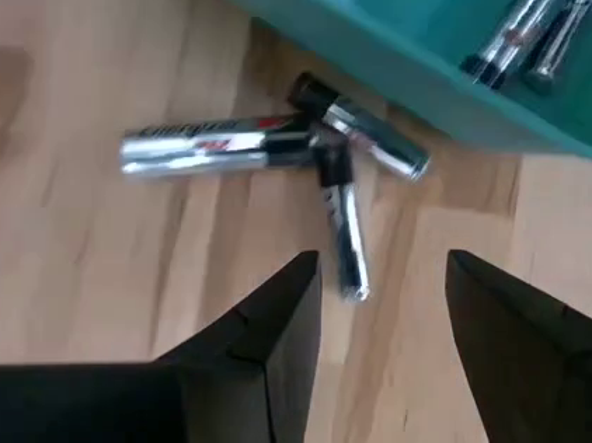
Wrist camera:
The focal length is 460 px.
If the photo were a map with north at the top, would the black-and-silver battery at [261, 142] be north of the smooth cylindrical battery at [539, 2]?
no

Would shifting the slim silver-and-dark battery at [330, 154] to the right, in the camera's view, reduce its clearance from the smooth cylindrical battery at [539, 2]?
yes

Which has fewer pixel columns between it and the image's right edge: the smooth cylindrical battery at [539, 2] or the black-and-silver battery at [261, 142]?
the smooth cylindrical battery

